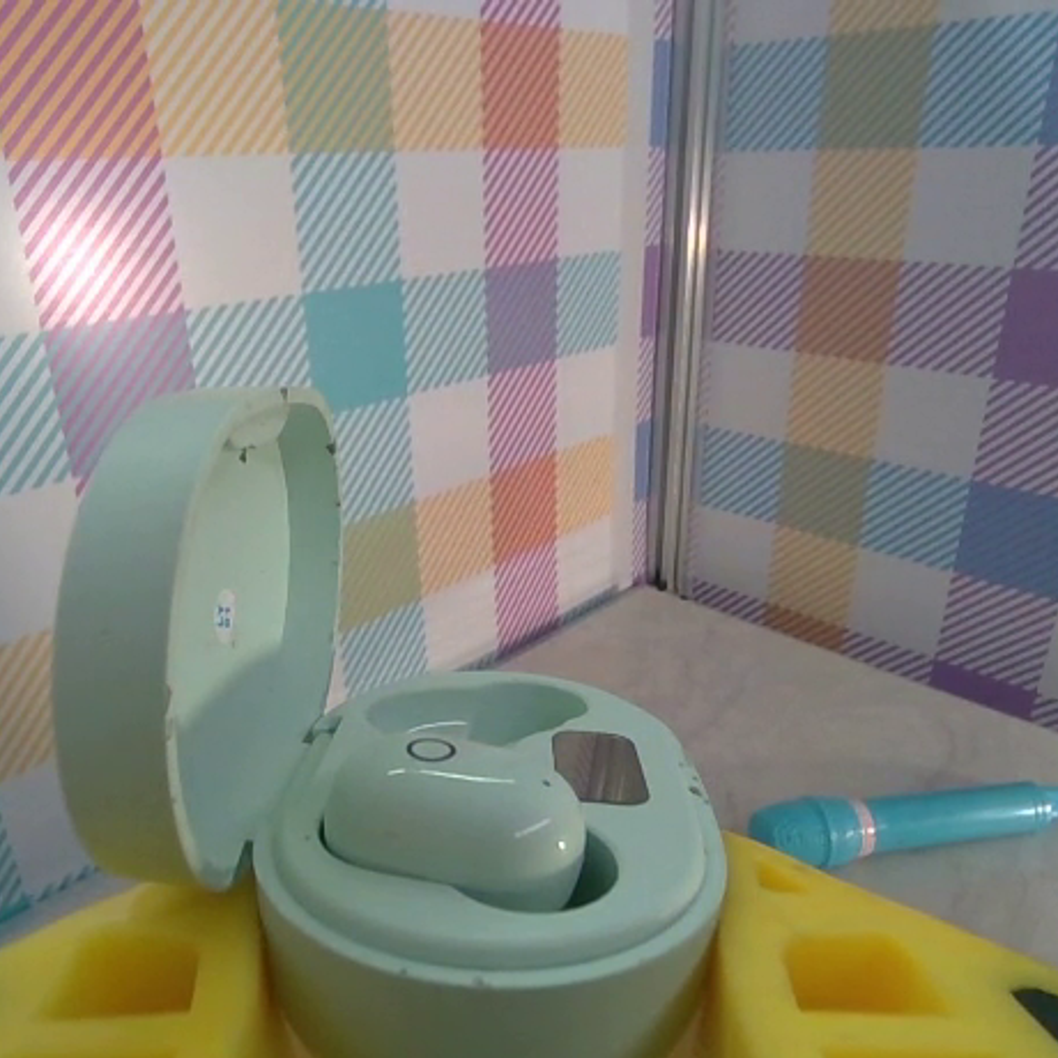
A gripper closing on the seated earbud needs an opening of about 12 millimetres.
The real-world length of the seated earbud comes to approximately 20 millimetres.
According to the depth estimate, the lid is 57 millimetres from the camera.
